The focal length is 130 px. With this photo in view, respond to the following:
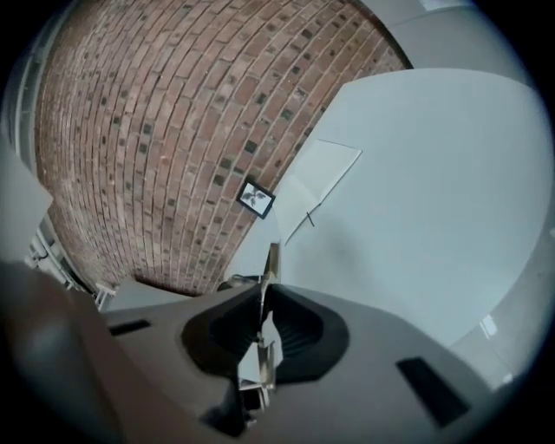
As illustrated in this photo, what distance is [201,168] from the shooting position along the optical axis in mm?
463

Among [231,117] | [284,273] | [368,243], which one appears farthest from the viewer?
[231,117]

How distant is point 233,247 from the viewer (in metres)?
0.74

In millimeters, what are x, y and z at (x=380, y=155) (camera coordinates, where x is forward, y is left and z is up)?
(186, -197, 120)

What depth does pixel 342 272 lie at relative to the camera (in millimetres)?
191

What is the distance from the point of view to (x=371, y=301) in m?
0.13

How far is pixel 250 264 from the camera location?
20.72 inches

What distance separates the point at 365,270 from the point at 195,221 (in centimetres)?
67.6

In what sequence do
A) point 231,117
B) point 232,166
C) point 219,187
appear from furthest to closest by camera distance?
point 219,187 > point 232,166 > point 231,117

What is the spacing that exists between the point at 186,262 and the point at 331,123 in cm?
103.2

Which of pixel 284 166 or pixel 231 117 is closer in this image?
pixel 231 117

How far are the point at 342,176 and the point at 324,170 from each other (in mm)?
65

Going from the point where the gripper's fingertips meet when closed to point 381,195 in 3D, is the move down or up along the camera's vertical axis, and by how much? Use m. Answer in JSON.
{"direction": "up", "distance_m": 0.094}

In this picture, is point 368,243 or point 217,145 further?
point 217,145

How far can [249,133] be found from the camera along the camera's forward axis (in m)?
0.43

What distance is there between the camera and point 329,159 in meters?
0.31

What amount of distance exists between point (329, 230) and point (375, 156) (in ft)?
0.56

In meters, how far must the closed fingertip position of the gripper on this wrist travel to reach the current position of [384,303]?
0.16

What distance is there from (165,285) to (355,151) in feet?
4.75

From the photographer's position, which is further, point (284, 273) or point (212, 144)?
point (212, 144)

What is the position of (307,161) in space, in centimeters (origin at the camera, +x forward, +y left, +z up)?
(39.3, -11.1, 19.2)

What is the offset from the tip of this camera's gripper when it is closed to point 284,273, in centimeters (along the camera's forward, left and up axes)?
(21.4, -3.6, -8.0)

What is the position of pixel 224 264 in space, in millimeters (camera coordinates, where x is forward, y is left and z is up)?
(819, 323, -290)

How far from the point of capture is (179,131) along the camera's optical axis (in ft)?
1.19

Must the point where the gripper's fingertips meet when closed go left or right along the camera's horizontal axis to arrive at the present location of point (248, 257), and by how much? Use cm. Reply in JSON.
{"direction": "left", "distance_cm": 10.1}

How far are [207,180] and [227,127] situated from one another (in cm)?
22.2

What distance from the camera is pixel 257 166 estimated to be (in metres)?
0.51
